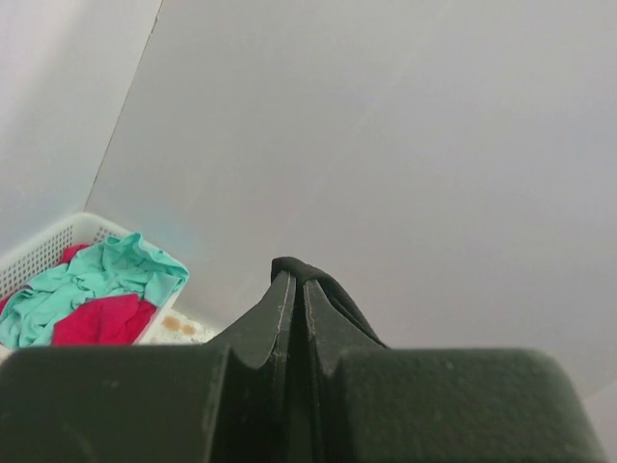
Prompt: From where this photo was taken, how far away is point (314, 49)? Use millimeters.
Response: 616 mm

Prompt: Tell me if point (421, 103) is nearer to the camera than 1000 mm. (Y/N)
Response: Y

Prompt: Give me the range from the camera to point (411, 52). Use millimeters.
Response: 604 mm

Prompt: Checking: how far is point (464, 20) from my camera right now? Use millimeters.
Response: 576 mm

